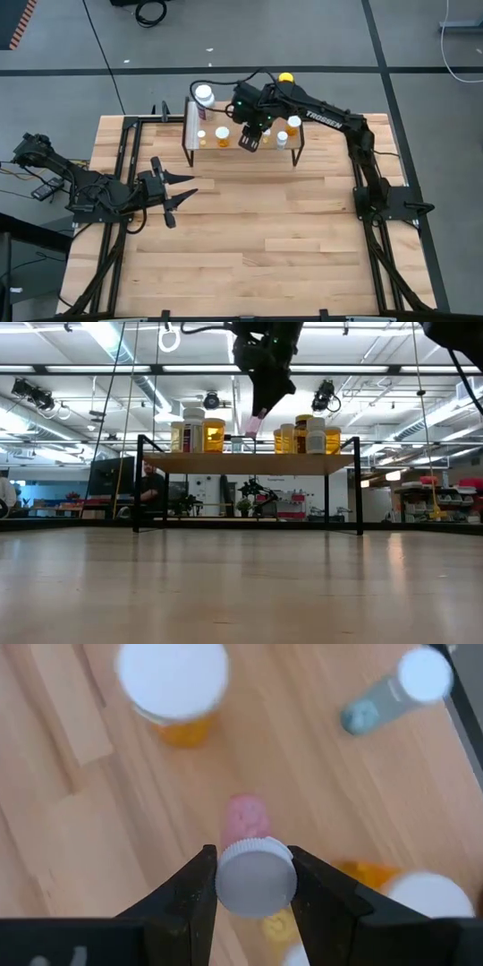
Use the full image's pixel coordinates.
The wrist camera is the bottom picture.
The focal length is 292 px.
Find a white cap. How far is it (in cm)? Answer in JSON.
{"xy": [256, 878], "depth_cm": 8.6}
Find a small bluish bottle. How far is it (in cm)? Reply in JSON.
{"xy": [391, 698], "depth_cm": 14.4}
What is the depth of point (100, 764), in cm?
32.2
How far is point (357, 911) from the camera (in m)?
0.061
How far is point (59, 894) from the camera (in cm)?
31.5
